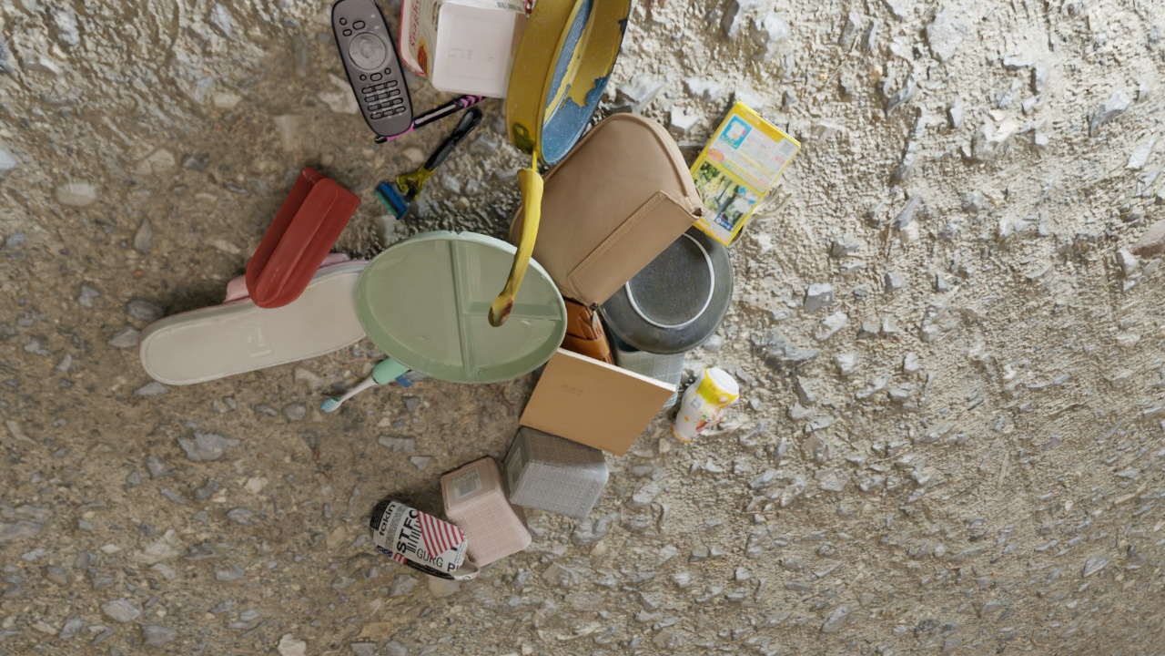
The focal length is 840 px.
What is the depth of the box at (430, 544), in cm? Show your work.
Edge pixels: (369, 523), (477, 567)
Actual size ≈ 15.6 cm
Size in the image = √((477 - 369)² + (567 - 523)²) = 117 px
Depth = focal length × actual size / size in the image = 840 × 15.6 / 117 = 112.0 cm
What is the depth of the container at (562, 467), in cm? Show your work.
Edge pixels: (503, 460), (602, 491)
Actual size ≈ 14.1 cm
Size in the image = √((602 - 503)² + (491 - 460)²) = 104 px
Depth = focal length × actual size / size in the image = 840 × 14.1 / 104 = 113.9 cm
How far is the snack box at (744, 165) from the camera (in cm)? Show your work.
Edge pixels: (772, 123), (698, 229)
Actual size ≈ 14.5 cm
Size in the image = √((772 - 698)² + (229 - 123)²) = 129 px
Depth = focal length × actual size / size in the image = 840 × 14.5 / 129 = 94.4 cm
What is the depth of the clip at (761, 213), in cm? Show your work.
Edge pixels: (780, 183), (730, 245)
Actual size ≈ 9.6 cm
Size in the image = √((780 - 730)² + (245 - 183)²) = 80 px
Depth = focal length × actual size / size in the image = 840 × 9.6 / 80 = 100.8 cm
